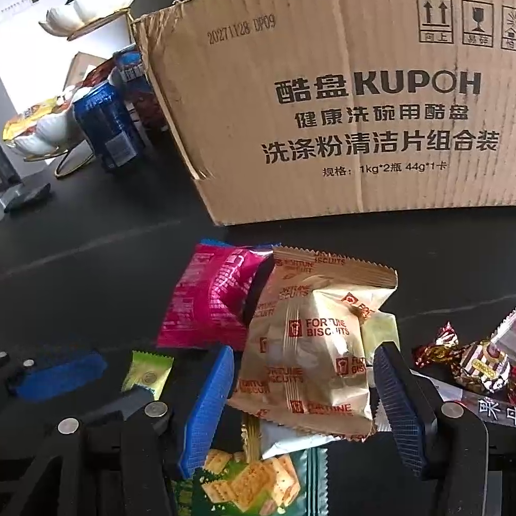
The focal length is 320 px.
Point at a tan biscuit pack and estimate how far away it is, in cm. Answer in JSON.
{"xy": [314, 350], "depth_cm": 12.0}
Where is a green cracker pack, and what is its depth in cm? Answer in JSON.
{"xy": [258, 500], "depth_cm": 10.3}
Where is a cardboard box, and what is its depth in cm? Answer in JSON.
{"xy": [350, 114], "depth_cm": 14.6}
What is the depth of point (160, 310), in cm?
18.8
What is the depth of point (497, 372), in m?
0.112
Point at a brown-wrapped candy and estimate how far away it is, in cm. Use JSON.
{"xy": [478, 362], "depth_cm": 11.6}
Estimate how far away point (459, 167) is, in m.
0.163
